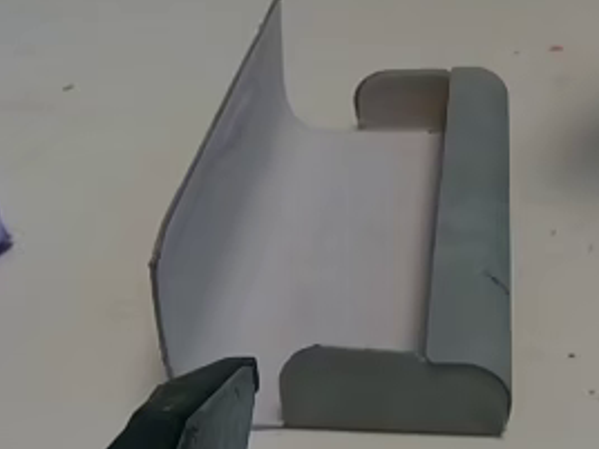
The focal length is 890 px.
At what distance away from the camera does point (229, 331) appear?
0.245 meters

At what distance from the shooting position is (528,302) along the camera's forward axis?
0.246 meters

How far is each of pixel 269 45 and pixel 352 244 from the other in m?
0.075

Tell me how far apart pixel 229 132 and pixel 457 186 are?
2.62 inches

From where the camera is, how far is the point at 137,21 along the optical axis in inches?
17.47

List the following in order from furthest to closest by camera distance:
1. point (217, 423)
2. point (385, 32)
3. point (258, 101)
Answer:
point (385, 32) → point (258, 101) → point (217, 423)

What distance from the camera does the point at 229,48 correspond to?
1.340 ft

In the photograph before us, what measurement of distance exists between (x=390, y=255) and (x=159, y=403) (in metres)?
0.172

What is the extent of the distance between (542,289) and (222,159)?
3.85 inches

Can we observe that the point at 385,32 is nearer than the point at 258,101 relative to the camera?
No

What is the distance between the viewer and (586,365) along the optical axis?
22.2cm

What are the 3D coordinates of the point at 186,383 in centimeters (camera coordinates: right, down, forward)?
(-1.4, 2.0, 11.1)

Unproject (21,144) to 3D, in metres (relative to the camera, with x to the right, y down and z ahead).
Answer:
(-0.105, -0.030, 0.357)

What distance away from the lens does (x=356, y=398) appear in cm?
21.0

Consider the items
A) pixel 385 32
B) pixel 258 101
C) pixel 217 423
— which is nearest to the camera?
pixel 217 423

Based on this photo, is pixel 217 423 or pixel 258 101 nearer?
pixel 217 423

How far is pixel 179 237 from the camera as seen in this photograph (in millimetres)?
215

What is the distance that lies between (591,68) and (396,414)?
0.209 meters

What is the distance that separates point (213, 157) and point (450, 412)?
9.2 cm

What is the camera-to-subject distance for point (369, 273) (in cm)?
26.3

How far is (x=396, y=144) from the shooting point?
1.054 ft

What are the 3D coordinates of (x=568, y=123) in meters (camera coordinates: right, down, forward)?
(0.102, -0.038, 0.324)
